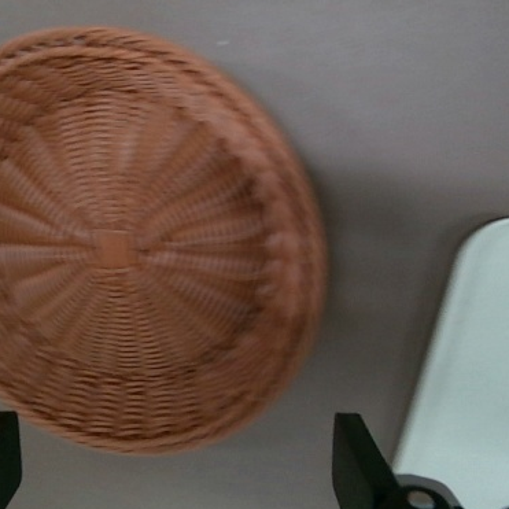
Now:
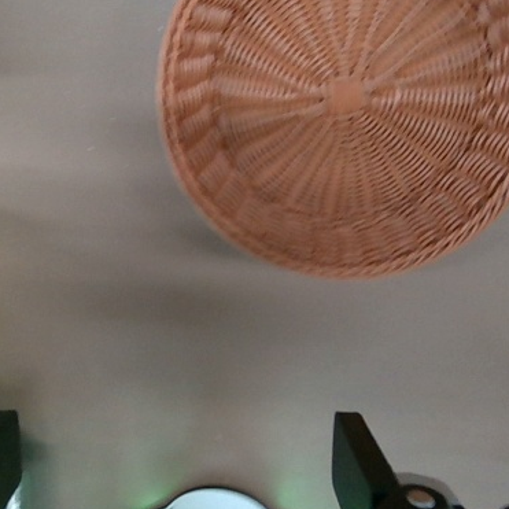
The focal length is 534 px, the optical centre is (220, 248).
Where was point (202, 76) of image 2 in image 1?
out of view
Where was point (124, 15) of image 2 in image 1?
out of view
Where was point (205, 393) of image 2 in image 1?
out of view
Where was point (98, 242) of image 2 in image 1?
out of view
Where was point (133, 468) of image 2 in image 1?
out of view
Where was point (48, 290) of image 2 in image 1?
out of view
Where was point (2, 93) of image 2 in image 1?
out of view
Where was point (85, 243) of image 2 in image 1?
out of view
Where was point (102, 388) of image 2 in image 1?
out of view
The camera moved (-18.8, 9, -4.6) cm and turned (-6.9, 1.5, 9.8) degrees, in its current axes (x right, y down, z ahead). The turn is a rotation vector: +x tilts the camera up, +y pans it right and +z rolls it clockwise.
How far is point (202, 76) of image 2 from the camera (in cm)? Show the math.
In image 1: out of view, so can't triangulate
Depth ≈ 42.7 cm
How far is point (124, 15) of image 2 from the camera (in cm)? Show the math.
In image 1: out of view, so can't triangulate
Depth ≈ 44.0 cm
